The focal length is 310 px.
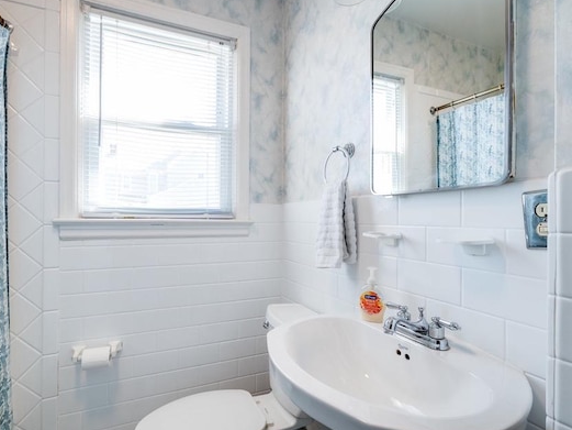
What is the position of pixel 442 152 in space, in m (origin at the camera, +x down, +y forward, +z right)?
(-0.18, 0.94, 0.45)

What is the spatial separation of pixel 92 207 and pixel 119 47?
0.76 meters

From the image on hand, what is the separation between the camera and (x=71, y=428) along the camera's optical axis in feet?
4.20

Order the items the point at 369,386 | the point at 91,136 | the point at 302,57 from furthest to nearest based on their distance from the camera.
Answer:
the point at 302,57
the point at 91,136
the point at 369,386

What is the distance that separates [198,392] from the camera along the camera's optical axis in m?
1.53

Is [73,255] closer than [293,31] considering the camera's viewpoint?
Yes

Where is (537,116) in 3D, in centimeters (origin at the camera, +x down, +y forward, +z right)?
(-22, 74, 56)

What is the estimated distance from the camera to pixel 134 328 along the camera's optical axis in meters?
1.41

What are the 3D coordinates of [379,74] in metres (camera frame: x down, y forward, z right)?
(-0.50, 1.14, 0.33)

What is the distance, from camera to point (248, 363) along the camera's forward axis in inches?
65.8

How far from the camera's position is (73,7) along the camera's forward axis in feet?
4.27

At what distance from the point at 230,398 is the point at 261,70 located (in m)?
1.63

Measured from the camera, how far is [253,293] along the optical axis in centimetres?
169

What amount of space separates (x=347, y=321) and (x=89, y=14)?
1.71 meters

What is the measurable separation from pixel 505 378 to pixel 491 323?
0.47ft

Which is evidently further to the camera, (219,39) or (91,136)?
(219,39)

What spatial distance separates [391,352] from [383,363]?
0.15 feet

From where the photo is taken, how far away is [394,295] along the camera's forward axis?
1070 mm

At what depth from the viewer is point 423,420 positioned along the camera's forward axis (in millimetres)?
528

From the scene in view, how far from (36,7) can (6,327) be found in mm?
1309

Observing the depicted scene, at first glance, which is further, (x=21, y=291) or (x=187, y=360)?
(x=187, y=360)

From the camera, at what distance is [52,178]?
1.27 m

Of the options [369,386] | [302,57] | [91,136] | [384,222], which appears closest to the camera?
[369,386]
